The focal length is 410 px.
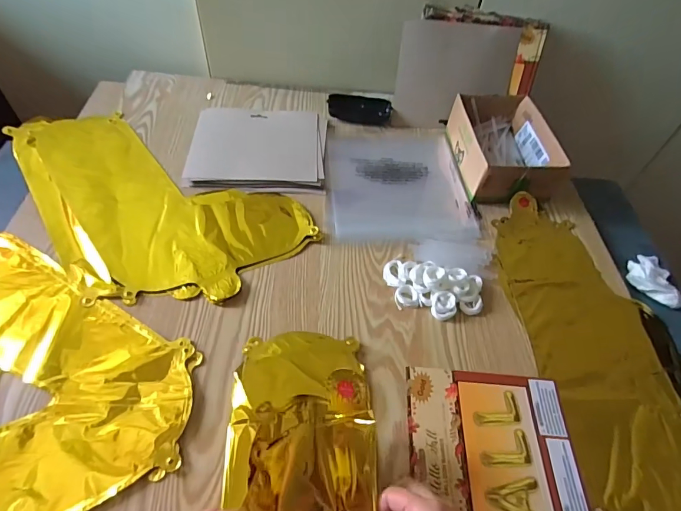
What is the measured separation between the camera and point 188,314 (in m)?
0.471

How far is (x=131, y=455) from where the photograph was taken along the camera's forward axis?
1.222 ft

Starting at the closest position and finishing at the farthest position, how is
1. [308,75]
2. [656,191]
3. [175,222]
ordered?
1. [175,222]
2. [308,75]
3. [656,191]

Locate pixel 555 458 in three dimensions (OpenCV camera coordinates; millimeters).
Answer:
(210, 198, 401)

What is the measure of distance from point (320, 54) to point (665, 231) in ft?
4.335

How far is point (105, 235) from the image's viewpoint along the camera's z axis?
528 mm

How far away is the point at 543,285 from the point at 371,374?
0.261 metres

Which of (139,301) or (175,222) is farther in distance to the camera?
(175,222)

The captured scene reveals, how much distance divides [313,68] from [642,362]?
710mm

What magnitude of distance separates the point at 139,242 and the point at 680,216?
5.212 ft

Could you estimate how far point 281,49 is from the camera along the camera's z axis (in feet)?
2.533

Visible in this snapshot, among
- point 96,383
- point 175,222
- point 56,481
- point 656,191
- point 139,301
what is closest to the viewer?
point 56,481

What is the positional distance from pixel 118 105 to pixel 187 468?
615 mm

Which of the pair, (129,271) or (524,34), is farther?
(524,34)

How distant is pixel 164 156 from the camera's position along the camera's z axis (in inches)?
25.06

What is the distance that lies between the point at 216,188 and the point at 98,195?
6.18 inches

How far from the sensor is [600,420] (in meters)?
0.429

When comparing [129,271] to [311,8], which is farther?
[311,8]

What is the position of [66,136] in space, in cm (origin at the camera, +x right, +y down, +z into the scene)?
(-42.1, -18.3, 63.3)

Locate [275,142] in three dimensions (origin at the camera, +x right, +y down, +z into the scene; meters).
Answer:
(-0.105, -0.184, 0.667)

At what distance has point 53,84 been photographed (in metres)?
0.965

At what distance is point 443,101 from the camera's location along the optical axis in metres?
0.727

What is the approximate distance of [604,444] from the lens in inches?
16.19
